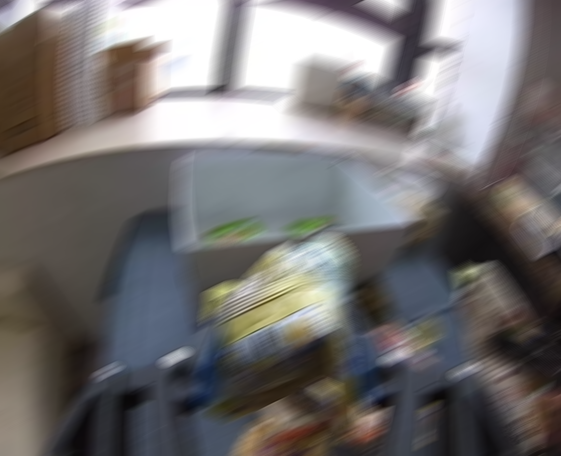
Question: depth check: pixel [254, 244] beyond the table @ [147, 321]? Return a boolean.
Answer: False

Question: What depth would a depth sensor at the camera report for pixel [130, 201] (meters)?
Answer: 0.393 meters

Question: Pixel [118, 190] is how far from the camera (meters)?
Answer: 0.373 meters

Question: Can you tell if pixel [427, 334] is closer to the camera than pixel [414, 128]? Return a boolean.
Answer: True

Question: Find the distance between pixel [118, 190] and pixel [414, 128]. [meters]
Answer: 0.961 meters

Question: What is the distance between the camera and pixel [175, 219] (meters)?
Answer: 0.412 meters

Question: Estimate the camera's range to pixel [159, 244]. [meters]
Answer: 0.360 meters

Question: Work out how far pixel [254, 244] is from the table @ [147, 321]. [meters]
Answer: 0.174 meters

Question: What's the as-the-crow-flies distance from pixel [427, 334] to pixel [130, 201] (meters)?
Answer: 0.533 meters

